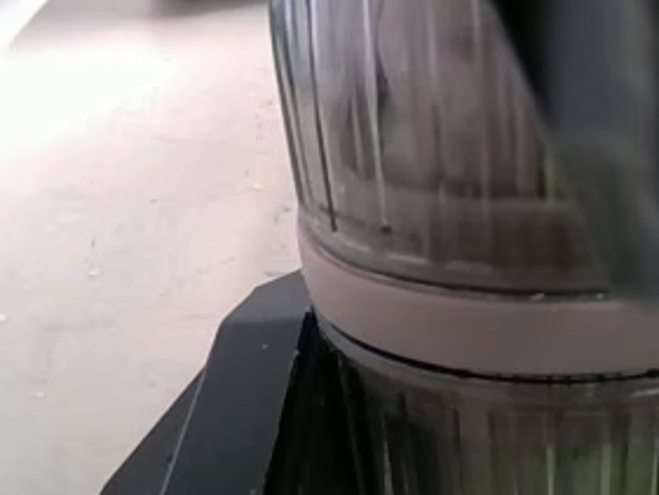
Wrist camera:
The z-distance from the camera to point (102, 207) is 23.8 centimetres.
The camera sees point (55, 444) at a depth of 17.7 centimetres.
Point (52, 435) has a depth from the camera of 17.9 centimetres.
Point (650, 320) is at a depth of 5.9 centimetres.
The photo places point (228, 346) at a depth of 7.7 centimetres.
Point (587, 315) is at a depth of 5.8 centimetres.
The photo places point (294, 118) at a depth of 6.7 centimetres.
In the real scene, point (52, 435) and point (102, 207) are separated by 7.3 centimetres, point to point.
